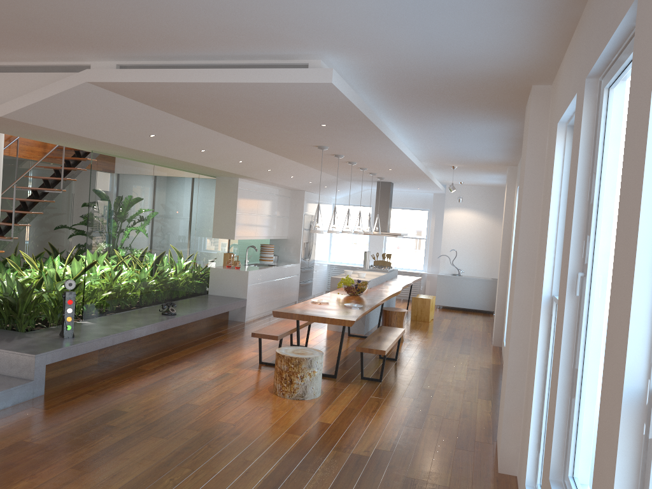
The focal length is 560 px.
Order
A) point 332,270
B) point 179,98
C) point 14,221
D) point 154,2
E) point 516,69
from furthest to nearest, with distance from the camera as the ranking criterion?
1. point 332,270
2. point 14,221
3. point 179,98
4. point 516,69
5. point 154,2

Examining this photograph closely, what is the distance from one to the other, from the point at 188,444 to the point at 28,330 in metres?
2.56

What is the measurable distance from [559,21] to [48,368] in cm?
507

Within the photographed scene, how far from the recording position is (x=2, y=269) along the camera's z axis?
23.1 ft

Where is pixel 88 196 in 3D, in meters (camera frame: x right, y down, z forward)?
(-4.12, -0.83, 9.78)

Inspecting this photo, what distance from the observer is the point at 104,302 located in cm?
663

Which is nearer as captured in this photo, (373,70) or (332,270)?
(373,70)

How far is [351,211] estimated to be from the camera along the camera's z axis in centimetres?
1380

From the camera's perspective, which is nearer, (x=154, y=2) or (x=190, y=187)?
(x=154, y=2)

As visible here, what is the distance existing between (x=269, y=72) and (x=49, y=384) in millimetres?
3574

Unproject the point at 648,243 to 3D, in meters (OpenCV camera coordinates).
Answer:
(0.74, 0.00, 1.29)

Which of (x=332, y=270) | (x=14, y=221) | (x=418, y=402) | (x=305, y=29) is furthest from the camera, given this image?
(x=332, y=270)

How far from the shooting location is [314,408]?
5.05 metres

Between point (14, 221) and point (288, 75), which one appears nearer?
point (288, 75)

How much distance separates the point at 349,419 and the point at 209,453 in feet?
4.40

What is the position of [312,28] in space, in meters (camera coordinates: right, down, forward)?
(-0.07, -1.17, 3.06)

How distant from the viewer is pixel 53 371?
538cm

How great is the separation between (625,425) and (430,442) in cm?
332

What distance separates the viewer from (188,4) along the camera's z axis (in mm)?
2837

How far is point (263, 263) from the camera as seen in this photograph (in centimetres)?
1068

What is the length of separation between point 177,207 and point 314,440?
4.69m

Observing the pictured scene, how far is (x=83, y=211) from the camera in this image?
31.8 feet

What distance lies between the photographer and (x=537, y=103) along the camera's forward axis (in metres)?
3.86
